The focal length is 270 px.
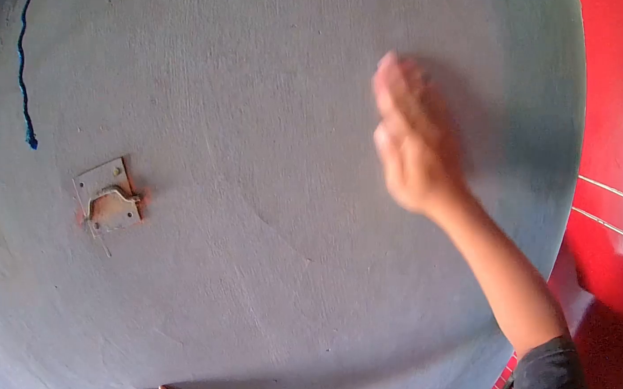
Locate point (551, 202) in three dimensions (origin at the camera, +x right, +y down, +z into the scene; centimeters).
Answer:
(56.1, 0.7, 46.1)

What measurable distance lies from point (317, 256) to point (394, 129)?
159 millimetres

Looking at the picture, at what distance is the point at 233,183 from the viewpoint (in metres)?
0.24

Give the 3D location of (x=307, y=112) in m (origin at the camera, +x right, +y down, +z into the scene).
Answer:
(-0.005, -0.076, 0.246)

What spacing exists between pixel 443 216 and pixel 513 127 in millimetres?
244

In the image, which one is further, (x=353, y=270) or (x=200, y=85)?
(x=353, y=270)

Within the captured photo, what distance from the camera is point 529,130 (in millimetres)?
363

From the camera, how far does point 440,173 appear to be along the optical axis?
262 millimetres

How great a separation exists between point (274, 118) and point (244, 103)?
31 mm

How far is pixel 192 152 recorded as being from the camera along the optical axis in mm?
222

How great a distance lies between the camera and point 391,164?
10.79 inches

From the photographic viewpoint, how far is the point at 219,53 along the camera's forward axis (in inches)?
7.93

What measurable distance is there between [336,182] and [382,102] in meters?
0.09

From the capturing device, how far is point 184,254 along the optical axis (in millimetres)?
246

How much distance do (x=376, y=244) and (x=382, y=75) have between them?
0.645 ft

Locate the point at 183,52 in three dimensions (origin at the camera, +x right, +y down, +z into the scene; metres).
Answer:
(-0.111, -0.119, 0.191)

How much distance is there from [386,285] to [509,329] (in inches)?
7.26

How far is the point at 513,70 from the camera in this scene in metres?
0.31

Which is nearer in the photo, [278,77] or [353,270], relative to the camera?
[278,77]

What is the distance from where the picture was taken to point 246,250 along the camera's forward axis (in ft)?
0.88
